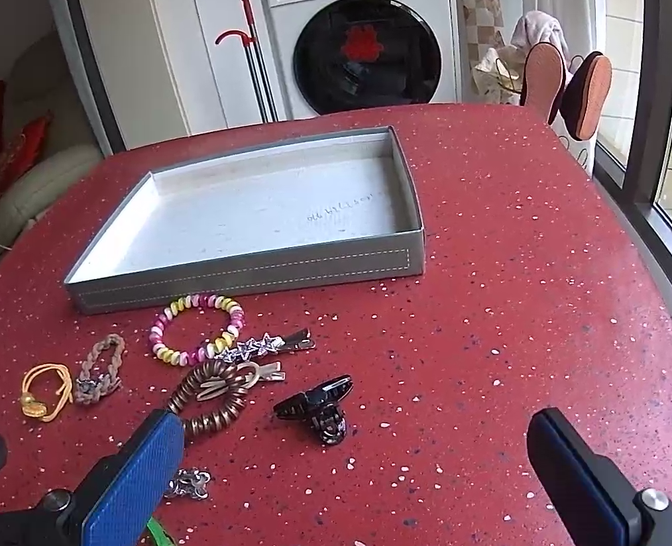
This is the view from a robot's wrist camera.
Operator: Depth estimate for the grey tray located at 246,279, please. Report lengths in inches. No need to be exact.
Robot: 11 inches
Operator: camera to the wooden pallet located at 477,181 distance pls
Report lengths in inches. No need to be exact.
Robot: Not in the image
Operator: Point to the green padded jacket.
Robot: No green padded jacket in view
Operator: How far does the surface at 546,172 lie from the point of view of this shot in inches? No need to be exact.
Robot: 14 inches
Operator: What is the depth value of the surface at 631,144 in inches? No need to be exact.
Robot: 34 inches
